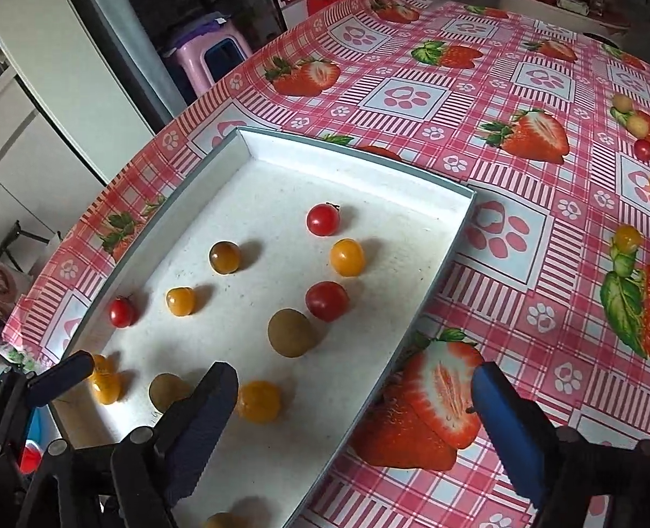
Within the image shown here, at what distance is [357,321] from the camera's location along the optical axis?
0.615 ft

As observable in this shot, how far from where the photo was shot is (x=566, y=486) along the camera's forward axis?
0.142 feet

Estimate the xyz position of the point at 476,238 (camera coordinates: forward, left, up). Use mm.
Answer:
(198, -98, 18)

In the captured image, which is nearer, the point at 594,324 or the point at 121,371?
the point at 594,324

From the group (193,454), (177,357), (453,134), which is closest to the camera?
(193,454)

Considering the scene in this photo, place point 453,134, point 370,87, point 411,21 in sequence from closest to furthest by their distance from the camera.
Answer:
point 453,134 < point 370,87 < point 411,21

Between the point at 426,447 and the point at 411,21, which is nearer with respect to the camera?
the point at 426,447

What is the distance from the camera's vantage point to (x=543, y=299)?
0.17m

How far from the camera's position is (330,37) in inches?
14.34

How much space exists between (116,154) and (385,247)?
1.26 meters

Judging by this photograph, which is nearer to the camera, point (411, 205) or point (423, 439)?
point (423, 439)

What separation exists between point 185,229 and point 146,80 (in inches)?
42.98

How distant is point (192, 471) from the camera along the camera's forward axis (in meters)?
0.07

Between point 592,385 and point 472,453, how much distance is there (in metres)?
0.08

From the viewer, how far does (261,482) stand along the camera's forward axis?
0.500 feet

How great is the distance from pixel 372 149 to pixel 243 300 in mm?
159

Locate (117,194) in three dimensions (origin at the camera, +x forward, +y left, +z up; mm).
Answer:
(248, 186, 63)

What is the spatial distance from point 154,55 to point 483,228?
1.26m

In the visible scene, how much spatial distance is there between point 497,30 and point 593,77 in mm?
165

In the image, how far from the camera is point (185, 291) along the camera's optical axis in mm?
209

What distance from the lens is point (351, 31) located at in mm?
378

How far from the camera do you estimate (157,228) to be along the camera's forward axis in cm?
24.0

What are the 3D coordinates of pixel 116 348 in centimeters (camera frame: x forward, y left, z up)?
(22.2, 17.0, -6.5)
